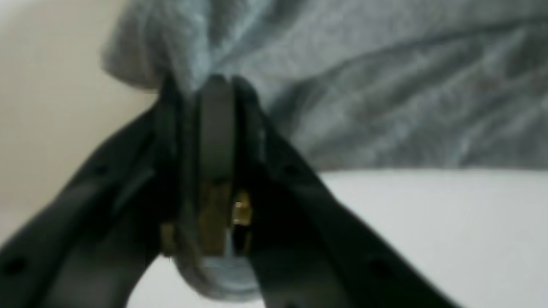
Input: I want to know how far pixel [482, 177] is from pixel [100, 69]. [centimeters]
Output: Roughly 17.0 centimeters.
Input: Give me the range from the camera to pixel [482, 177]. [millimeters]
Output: Roughly 193 millimeters.
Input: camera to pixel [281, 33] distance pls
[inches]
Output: It's 5.8 inches away.
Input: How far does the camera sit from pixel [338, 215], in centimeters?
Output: The camera is 7.6 centimeters from pixel [338, 215].
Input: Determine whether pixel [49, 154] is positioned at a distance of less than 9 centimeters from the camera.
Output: Nope.
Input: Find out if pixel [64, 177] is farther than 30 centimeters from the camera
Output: Nope.
